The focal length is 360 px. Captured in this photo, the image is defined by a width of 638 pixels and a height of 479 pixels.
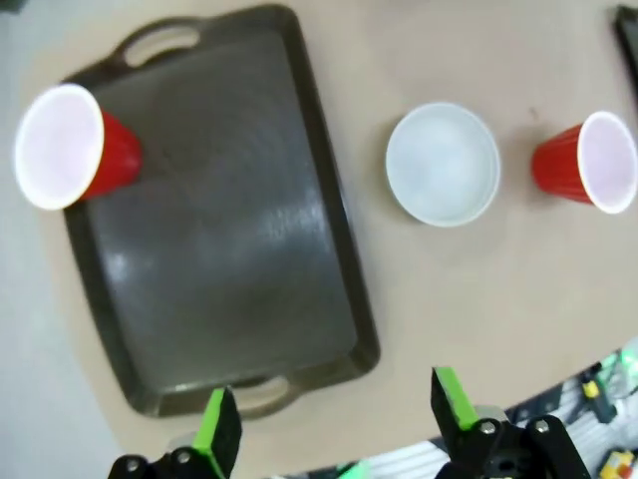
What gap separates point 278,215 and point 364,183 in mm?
94

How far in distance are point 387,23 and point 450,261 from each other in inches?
10.95

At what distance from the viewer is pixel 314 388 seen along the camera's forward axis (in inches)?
14.39

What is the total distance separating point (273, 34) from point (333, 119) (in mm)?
110

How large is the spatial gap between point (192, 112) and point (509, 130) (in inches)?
13.74

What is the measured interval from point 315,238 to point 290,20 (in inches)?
8.83

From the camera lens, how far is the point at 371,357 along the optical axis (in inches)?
14.19

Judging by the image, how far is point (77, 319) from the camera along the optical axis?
0.346 metres

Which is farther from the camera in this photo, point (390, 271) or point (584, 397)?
point (584, 397)

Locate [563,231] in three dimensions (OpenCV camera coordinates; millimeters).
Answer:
(321, -21, 382)

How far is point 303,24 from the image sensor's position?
0.330 m

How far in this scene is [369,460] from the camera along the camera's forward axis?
0.577 metres

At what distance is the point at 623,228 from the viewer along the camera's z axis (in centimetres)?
37.8

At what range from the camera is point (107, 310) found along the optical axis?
0.347 m

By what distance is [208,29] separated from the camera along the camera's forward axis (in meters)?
0.315

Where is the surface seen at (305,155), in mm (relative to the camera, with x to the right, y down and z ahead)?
(-5, -91, 350)

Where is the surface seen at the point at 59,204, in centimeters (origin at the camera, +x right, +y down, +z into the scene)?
(-19.4, -3.3, 23.1)

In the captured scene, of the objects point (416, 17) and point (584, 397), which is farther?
point (584, 397)

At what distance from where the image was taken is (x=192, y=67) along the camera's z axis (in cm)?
32.1

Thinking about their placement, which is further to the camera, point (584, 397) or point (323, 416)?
point (584, 397)

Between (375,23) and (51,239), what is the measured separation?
1.414 ft
